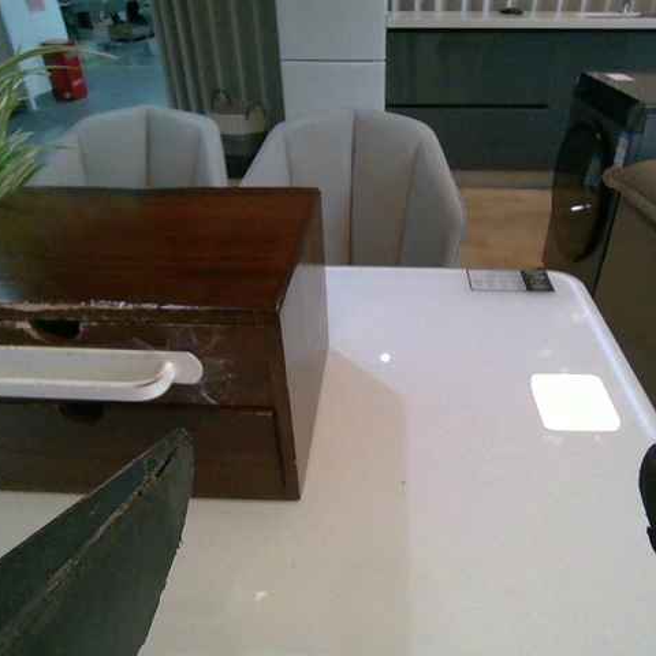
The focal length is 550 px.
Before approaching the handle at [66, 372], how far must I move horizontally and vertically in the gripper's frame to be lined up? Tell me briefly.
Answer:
Move the gripper 24.5 centimeters left and 16.4 centimeters down.
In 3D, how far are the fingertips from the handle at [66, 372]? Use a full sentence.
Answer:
The Euclidean distance from the gripper fingertips to the handle at [66, 372] is 39.9 centimeters.
